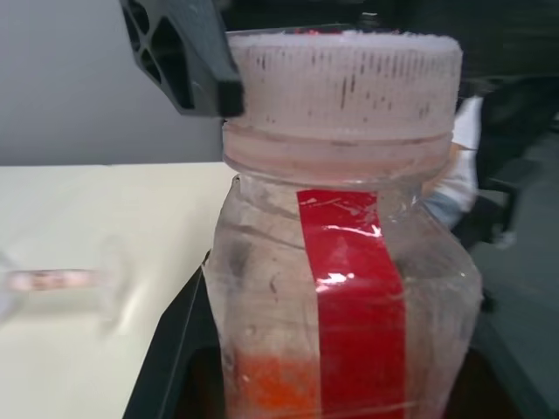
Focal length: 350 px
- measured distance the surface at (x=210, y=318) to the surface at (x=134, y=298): 27.0 cm
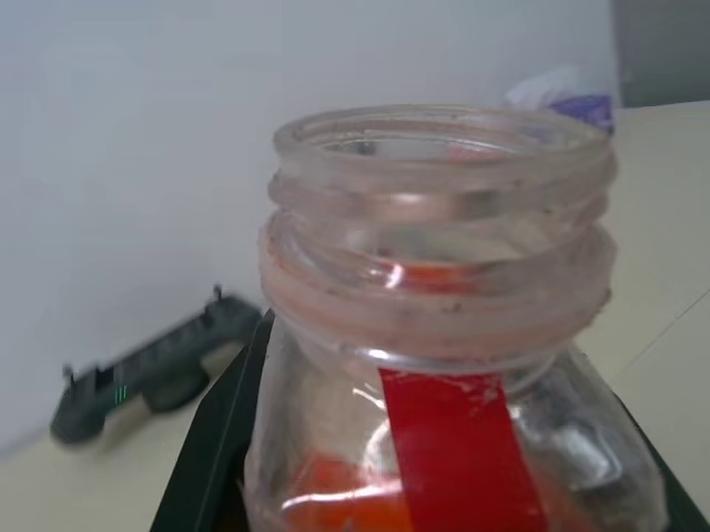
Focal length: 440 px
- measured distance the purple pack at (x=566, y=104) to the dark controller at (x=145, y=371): 70.2 cm
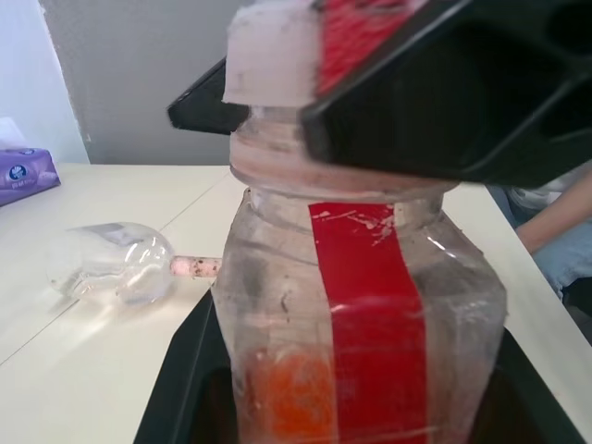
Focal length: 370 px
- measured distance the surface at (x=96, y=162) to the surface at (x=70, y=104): 13.3 cm
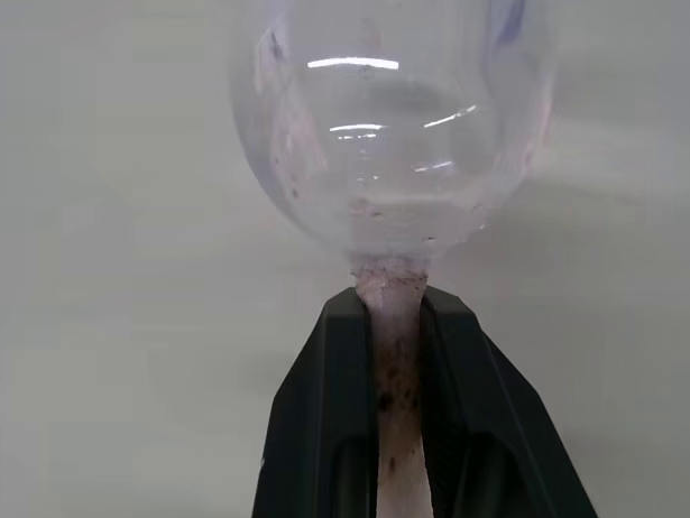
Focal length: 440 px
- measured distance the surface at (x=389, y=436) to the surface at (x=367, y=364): 1.8 cm
